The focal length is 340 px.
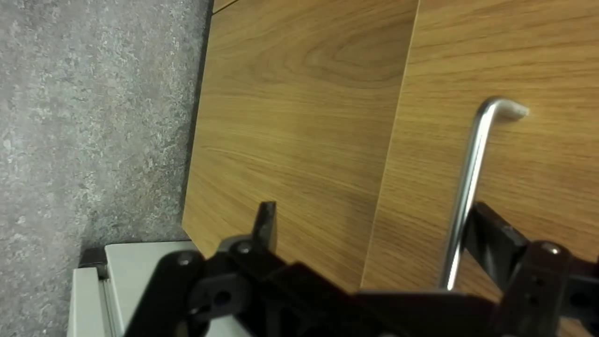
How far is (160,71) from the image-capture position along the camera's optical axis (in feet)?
2.581

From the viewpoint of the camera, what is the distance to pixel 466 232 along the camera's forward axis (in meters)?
0.153

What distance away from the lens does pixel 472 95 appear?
18.6 cm

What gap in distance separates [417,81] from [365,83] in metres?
0.082

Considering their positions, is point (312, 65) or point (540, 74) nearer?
point (540, 74)

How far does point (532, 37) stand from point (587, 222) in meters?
0.087

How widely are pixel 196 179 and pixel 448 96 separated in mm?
583

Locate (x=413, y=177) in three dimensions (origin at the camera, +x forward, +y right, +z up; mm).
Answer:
(214, 71, -5)

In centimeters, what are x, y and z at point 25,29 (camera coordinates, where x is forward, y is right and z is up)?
(65.2, -52.3, 26.6)

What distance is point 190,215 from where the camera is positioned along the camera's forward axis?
2.341ft

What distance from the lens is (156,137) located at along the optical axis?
2.657ft

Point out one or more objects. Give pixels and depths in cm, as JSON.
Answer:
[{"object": "flat brown wood door", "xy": [299, 155], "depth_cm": 38.1}]

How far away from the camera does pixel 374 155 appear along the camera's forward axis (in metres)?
0.283

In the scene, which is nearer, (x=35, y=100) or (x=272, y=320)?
(x=272, y=320)

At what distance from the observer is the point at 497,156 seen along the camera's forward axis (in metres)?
0.172

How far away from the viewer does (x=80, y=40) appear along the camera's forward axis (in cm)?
69.9

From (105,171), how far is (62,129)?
0.120 meters

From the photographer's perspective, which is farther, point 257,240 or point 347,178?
point 347,178
